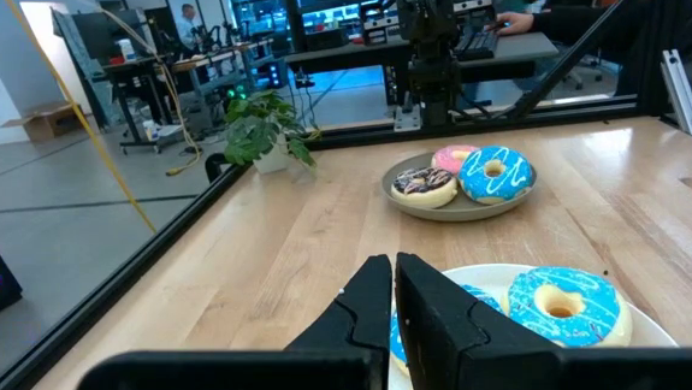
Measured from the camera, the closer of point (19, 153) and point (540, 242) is point (540, 242).
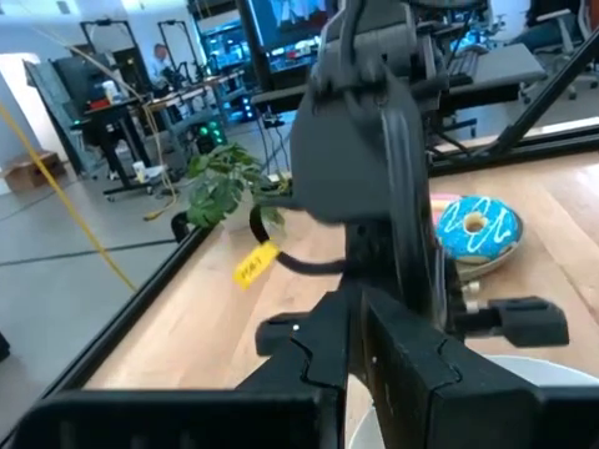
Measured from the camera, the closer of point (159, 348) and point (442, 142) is point (159, 348).
